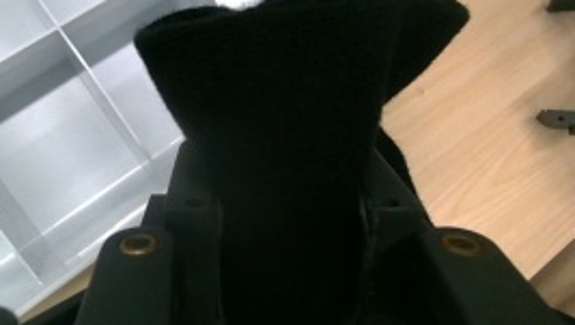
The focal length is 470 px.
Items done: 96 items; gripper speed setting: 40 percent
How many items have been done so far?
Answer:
So far, 96 items have been done.
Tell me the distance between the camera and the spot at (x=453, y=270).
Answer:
0.069m
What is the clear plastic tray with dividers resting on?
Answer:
A wooden surface
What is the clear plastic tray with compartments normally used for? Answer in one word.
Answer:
Storage
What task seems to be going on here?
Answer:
Handling a piece of black fabric
